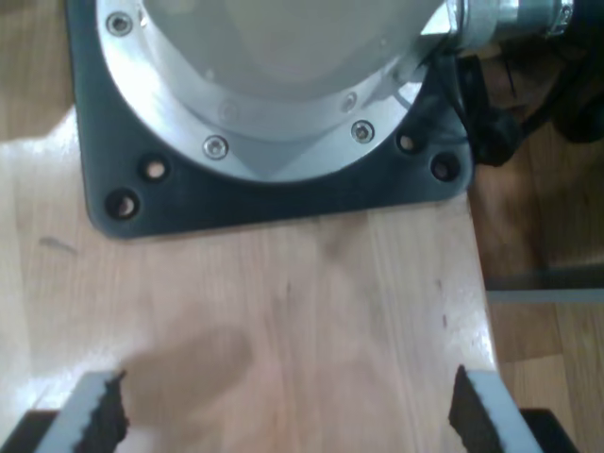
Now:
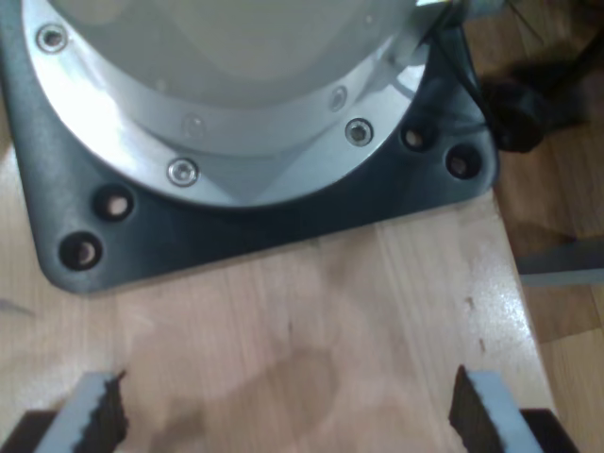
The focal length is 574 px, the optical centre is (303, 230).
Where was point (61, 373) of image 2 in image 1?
[94, 304]
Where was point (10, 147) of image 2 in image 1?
[72, 108]
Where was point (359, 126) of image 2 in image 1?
[363, 127]
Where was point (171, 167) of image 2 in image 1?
[206, 142]
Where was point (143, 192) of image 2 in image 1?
[180, 161]
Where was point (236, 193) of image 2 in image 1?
[256, 170]
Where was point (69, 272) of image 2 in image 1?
[110, 220]
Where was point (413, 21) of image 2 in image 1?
[417, 46]
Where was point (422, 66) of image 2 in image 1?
[419, 83]
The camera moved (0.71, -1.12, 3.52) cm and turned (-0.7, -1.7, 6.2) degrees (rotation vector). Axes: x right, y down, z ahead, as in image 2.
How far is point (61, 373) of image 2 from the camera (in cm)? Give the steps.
In image 1: (94, 304)
Lens distortion: small
With the camera's turn undone = (94, 304) rotated by (0.7, 1.7, -6.2) degrees = (122, 317)
Disparity in x = 122 - 61 = 61 px
Pixels from centre = 122 - 303 = -181 px
Depth = (focal length * move right - pixels from centre * move ahead) / disparity = (574 * 0.71 - (-181) * 3.52) / 61 = (407.54 - (-637.12)) / 61 = 1044.66 / 61 = 17.1 cm
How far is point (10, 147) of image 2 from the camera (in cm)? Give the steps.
In image 1: (72, 108)
Lens distortion: small
With the camera's turn undone = (72, 108) rotated by (0.7, 1.7, -6.2) degrees = (79, 127)
Disparity in x = 79 - 10 = 69 px
Pixels from centre = 79 - 303 = -224 px
Depth = (focal length * move right - pixels from centre * move ahead) / disparity = (574 * 0.71 - (-224) * 3.52) / 69 = (407.54 - (-788.48)) / 69 = 1196.02 / 69 = 17.3 cm
